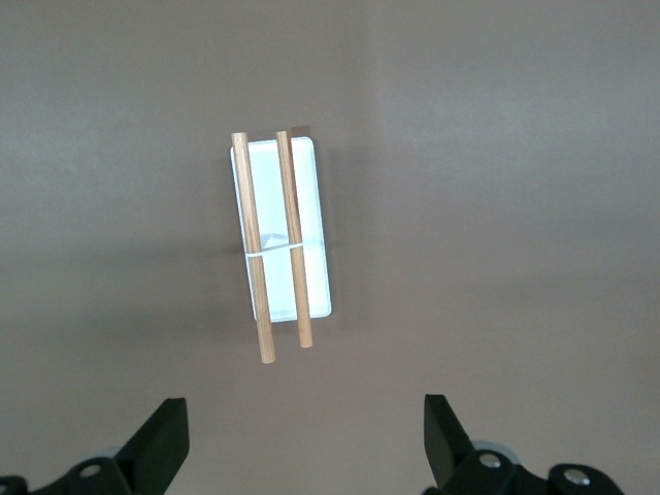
The rack at 315,196 lies ahead of the gripper tips, along the gripper axis, by 36 cm.
